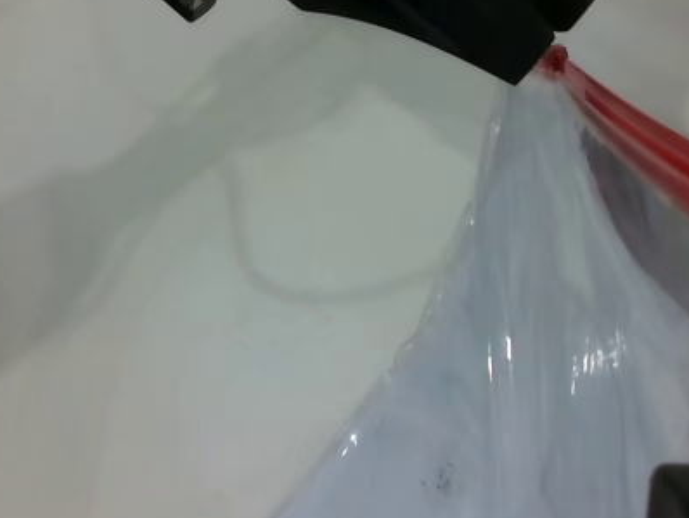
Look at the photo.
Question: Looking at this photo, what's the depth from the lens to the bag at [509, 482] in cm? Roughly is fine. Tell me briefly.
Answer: 35cm, roughly.

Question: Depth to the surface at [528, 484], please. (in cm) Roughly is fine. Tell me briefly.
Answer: 35cm or so.

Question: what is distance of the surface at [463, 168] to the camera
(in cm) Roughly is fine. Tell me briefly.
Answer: Roughly 43cm.

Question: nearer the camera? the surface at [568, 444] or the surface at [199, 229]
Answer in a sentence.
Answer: The surface at [568, 444] is closer.

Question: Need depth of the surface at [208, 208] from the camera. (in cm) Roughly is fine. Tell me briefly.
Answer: 50cm.

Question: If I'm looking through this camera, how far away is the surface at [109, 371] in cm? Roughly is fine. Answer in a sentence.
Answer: I'd say 49cm.

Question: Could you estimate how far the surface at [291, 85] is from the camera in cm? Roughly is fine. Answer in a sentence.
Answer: It's about 52cm away.

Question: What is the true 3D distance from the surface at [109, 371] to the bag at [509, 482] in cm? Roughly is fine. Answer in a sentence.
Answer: My estimate is 21cm.

